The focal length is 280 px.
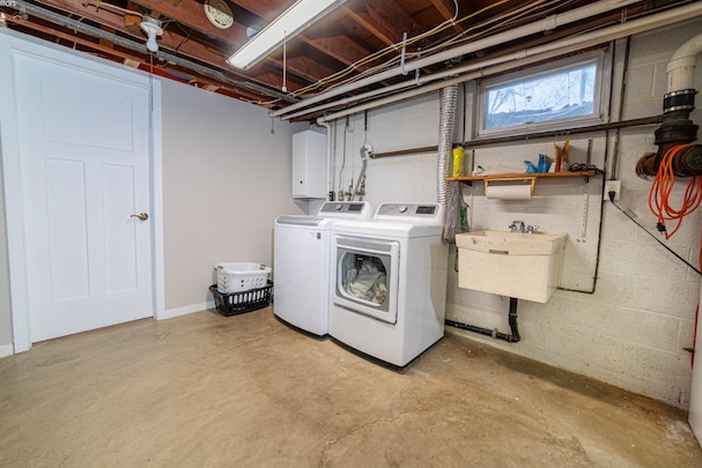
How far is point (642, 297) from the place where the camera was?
1.86 metres

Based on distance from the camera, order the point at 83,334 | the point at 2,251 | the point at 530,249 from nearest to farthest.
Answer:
the point at 530,249, the point at 2,251, the point at 83,334

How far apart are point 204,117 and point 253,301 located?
2.10m

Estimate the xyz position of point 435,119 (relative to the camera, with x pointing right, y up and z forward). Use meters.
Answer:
(0.83, 1.13, 2.77)

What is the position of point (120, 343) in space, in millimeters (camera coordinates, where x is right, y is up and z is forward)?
(-1938, -924, 2436)

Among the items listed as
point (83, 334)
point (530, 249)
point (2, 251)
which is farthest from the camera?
point (83, 334)

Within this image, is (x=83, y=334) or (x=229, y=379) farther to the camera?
(x=83, y=334)

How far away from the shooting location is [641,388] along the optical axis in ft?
6.15

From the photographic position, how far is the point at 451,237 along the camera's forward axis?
7.79ft

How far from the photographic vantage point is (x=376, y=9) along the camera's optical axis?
1.91 m

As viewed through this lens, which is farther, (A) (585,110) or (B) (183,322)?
(B) (183,322)

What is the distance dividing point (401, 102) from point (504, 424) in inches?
113

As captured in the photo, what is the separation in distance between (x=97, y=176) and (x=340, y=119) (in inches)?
102

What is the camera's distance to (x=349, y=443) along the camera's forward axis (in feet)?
4.83

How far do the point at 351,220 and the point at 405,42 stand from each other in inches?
59.6

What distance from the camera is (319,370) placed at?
2.12 m

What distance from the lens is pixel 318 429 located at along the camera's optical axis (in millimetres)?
1561

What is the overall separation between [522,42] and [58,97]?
12.3 feet

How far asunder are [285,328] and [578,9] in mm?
3195

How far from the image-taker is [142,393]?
5.96ft

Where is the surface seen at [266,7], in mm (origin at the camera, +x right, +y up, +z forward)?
(-561, 1510, 1881)

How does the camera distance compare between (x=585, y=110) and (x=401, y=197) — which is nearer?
(x=585, y=110)

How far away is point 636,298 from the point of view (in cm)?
187
